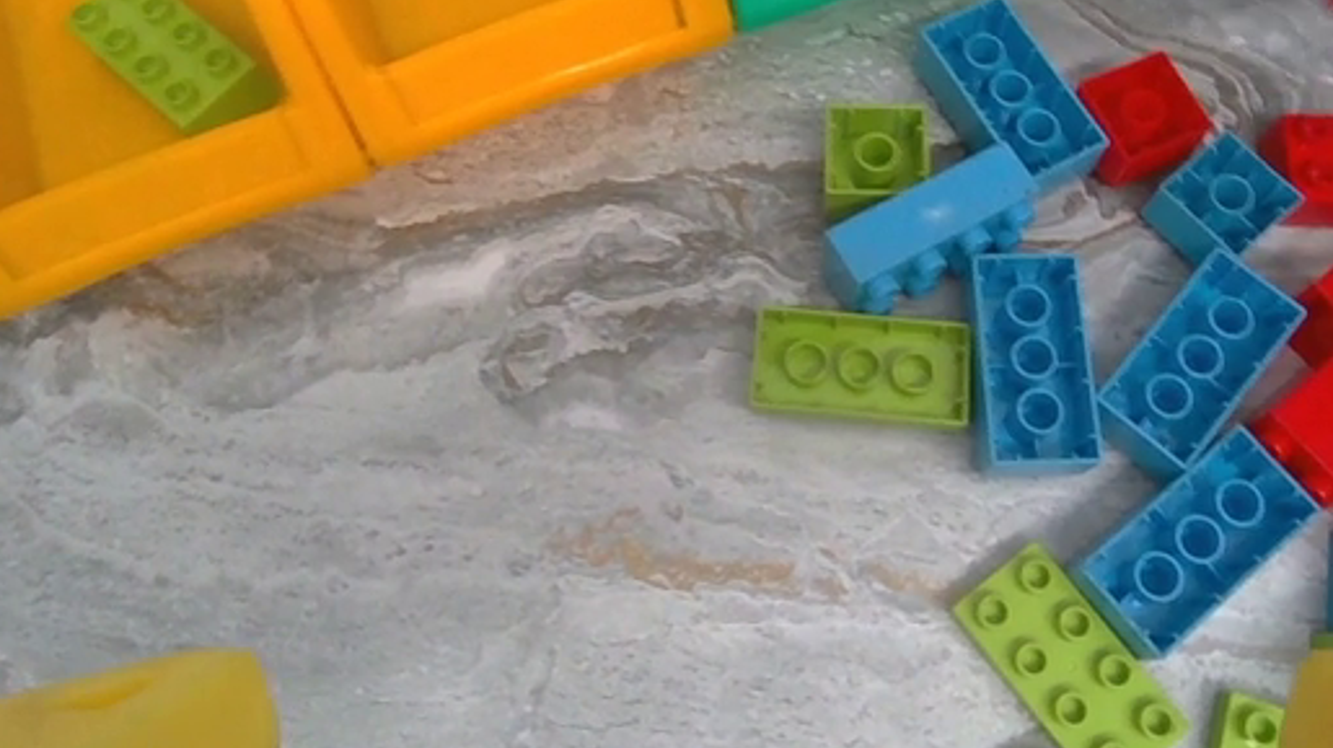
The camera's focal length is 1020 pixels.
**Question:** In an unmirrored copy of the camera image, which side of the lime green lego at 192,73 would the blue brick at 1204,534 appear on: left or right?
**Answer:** right

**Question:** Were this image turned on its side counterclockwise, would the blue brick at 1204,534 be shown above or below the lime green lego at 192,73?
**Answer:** above

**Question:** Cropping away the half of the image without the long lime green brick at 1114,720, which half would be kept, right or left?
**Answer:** right

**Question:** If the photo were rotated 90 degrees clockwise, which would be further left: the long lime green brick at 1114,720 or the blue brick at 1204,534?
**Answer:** the long lime green brick

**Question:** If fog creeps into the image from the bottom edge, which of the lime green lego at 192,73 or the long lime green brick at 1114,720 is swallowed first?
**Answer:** the long lime green brick

